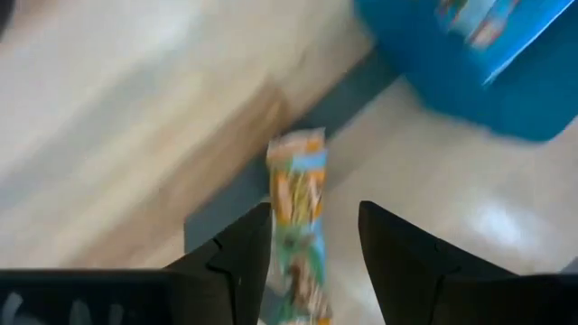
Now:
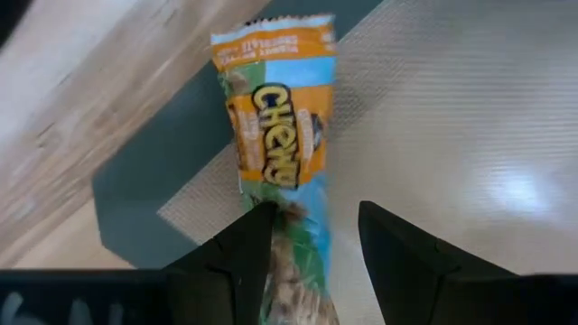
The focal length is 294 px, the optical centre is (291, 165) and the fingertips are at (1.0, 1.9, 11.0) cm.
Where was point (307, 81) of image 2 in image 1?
[312, 165]
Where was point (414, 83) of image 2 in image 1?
[372, 159]
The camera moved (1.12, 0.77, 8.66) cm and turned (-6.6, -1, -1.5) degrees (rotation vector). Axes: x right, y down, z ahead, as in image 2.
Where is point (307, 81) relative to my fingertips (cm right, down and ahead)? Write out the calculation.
In image 1: (312, 165)
Lens distortion: small
Without the rotation = (312, 165) rotated by (6.6, 1, 1.5) degrees = (318, 132)
Disparity in y = 132 - 81 = 51 px
Pixels from centre = 132 - 165 = -33 px
Depth = (focal length * move down - pixels from centre * move ahead) / disparity = (294 * 0.77 - (-33) * 8.66) / 51 = (226.38 - (-285.78)) / 51 = 512.16 / 51 = 10.0 cm
Right of the camera = (x - centre x) * depth / focal length = (307 - 291) * 10.0 / 294 = 0.5 cm
Down from the camera = (y - centre y) * depth / focal length = (81 - 165) * 10.0 / 294 = -2.9 cm
Offset = (right, down, depth) - fingertips = (0.5, -2.9, 10.0) - (1.0, 1.9, 11.0) = (-0.5, -4.8, -1.0) cm
If I closed now, would that point be between the fingertips? no
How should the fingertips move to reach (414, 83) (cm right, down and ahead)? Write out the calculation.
In image 1: (372, 159)
Lens distortion: small
Without the rotation = (372, 159) rotated by (6.6, 1, 1.5) degrees = (379, 127)
Disparity in y = 127 - 83 = 44 px
Pixels from centre = 127 - 165 = -38 px
Depth = (focal length * move down - pixels from centre * move ahead) / disparity = (294 * 0.77 - (-38) * 8.66) / 44 = (226.38 - (-329.08)) / 44 = 555.46 / 44 = 12.6 cm
Right of the camera = (x - centre x) * depth / focal length = (414 - 291) * 12.6 / 294 = 5.3 cm
Down from the camera = (y - centre y) * depth / focal length = (83 - 165) * 12.6 / 294 = -3.5 cm
Offset = (right, down, depth) - fingertips = (5.3, -3.5, 12.6) - (1.0, 1.9, 11.0) = (4.3, -5.4, 1.6) cm
If I closed now, would that point be between the fingertips? no
